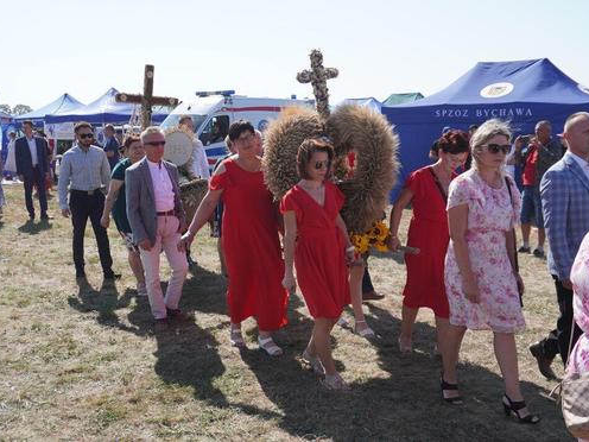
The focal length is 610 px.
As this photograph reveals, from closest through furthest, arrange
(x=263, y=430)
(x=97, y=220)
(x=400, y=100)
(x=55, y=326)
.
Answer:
(x=263, y=430) → (x=55, y=326) → (x=97, y=220) → (x=400, y=100)

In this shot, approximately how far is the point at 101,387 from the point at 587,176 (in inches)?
145

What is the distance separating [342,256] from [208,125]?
455 inches

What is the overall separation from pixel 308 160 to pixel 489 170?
116 centimetres

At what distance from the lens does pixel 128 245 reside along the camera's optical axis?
22.6 ft

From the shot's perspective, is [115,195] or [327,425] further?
[115,195]

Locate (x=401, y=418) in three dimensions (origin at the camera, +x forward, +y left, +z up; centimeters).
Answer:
(394, -69, -127)

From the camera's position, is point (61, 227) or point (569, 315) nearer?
point (569, 315)

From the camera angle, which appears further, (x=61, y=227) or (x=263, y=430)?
(x=61, y=227)

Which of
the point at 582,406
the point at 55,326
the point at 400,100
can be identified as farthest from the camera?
the point at 400,100

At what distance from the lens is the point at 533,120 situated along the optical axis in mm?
12574

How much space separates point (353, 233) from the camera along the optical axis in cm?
486

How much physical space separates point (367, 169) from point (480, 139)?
119 centimetres

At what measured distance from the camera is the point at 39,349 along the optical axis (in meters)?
5.42

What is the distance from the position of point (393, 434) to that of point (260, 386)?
3.83 feet

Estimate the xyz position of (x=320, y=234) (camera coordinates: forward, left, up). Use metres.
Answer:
(4.15, -0.17, -0.09)

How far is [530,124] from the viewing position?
12652 millimetres

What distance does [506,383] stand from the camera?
3773 mm

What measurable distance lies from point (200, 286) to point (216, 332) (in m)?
1.76

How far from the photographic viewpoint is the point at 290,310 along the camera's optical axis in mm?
6473

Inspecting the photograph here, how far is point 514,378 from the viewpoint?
373 centimetres

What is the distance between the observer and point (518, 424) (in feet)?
12.5

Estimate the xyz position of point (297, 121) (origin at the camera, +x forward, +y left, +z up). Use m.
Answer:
(4.63, -0.02, 0.75)
